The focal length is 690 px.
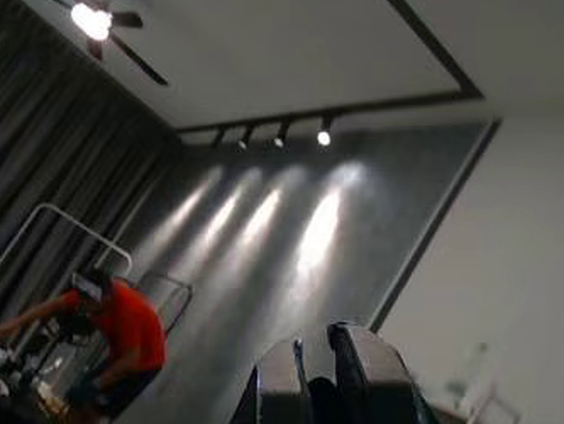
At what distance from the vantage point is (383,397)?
2.93 inches

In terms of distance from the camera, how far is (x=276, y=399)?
3.13 inches

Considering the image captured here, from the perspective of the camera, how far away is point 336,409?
82 mm

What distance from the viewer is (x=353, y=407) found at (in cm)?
7.7

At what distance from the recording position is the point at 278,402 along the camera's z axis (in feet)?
0.258
